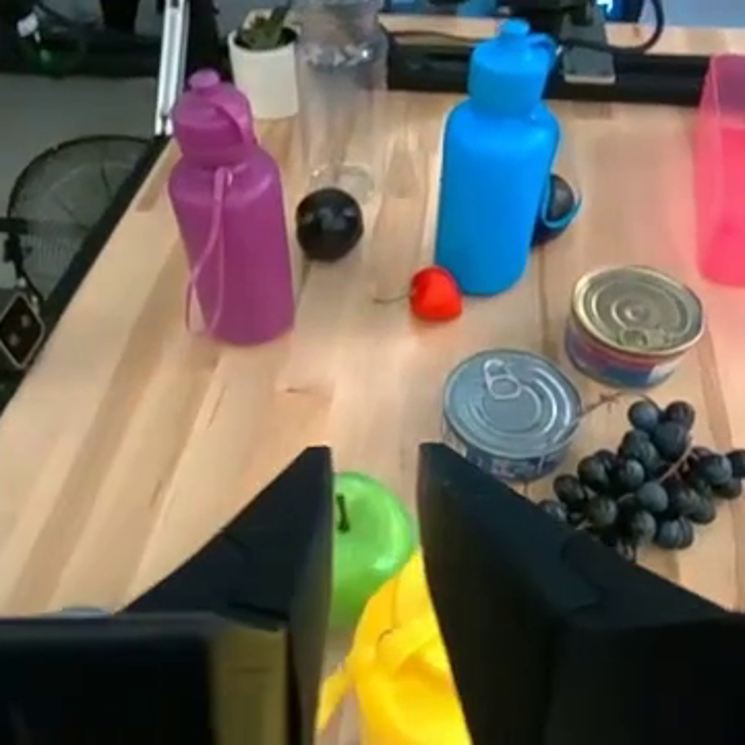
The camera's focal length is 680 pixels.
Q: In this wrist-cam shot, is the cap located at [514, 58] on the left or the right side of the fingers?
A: Right.
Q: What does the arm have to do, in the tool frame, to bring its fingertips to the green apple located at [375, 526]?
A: Right: 1.6 cm, down: 13.9 cm, forward: 19.5 cm.
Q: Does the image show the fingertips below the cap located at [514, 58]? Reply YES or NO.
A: YES.
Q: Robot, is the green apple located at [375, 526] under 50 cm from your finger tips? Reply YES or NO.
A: YES.
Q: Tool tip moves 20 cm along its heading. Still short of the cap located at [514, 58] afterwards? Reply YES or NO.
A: YES.
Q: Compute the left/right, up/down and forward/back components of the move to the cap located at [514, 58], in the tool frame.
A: Right: 10.5 cm, up: 8.8 cm, forward: 34.9 cm.
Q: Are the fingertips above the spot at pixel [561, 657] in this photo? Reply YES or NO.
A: YES.
